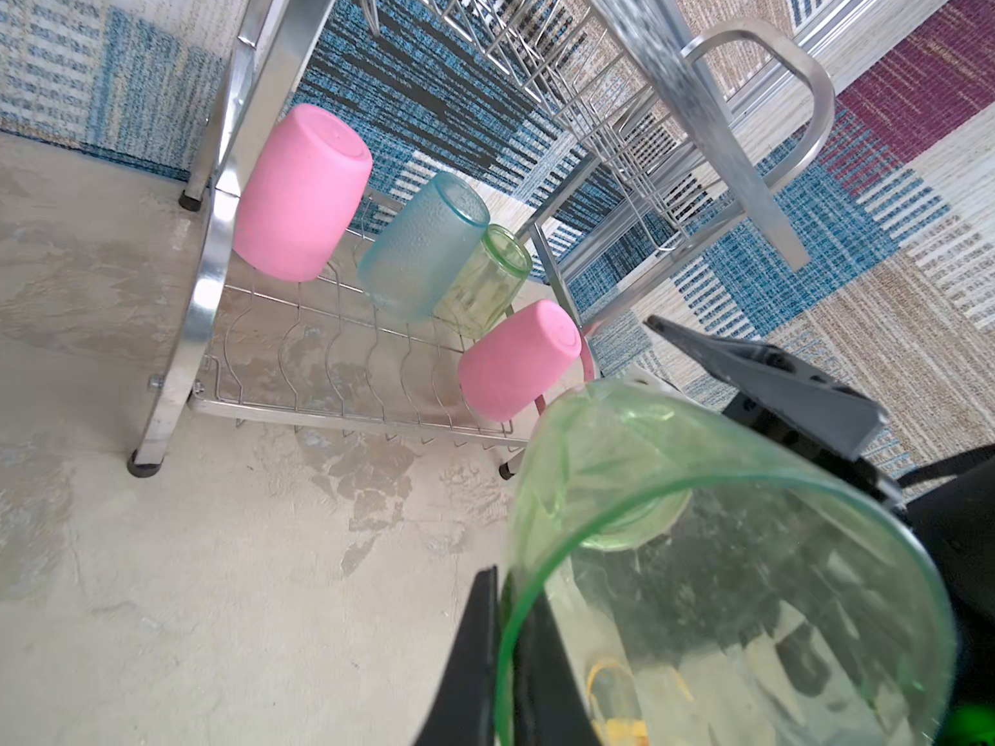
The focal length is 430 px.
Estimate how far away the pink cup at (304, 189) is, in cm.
29.8
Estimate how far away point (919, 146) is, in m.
0.551
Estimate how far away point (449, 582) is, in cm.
35.7
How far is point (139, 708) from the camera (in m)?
0.208
